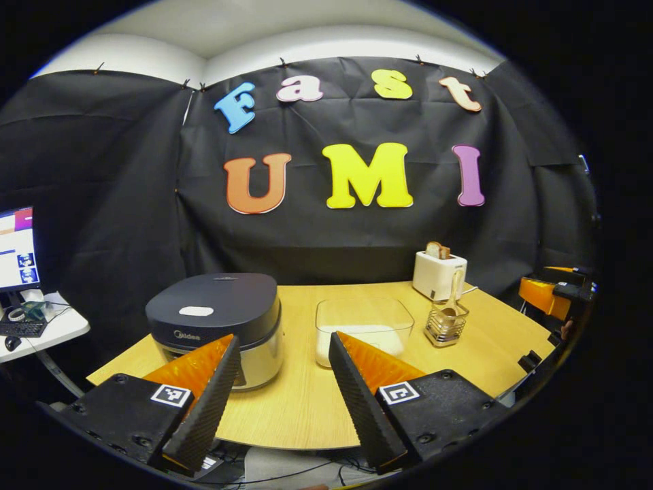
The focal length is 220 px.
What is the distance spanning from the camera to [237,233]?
832mm

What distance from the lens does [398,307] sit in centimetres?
44.6

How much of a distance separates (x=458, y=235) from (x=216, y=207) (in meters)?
1.018

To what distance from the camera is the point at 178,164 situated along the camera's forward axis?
2.687 feet

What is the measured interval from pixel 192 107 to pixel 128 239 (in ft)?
2.937

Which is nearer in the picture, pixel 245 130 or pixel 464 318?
pixel 464 318

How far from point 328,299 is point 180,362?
64.6 cm

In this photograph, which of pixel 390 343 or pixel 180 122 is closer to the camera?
pixel 390 343

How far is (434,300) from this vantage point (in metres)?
0.621

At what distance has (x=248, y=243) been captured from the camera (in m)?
0.838

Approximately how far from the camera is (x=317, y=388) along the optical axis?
0.280 meters

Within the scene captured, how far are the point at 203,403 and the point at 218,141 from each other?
1100 mm

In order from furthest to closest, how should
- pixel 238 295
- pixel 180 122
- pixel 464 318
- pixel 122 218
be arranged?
1. pixel 180 122
2. pixel 122 218
3. pixel 464 318
4. pixel 238 295

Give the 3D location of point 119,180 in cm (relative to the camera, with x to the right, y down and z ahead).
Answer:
(-86.1, -33.3, 56.0)

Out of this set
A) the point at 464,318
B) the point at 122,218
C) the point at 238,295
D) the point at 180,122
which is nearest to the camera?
the point at 238,295

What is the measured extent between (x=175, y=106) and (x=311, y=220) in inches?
41.49

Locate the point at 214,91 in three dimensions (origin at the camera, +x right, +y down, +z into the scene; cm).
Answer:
(-55.5, -98.2, 78.2)

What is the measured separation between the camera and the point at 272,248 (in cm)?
83.8

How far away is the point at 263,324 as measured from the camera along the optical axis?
25.0 centimetres

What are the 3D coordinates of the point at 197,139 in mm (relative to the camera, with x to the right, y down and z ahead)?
(-609, -612, 813)

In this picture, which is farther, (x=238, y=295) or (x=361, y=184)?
(x=361, y=184)

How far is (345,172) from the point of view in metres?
0.778

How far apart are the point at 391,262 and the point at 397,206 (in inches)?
9.62
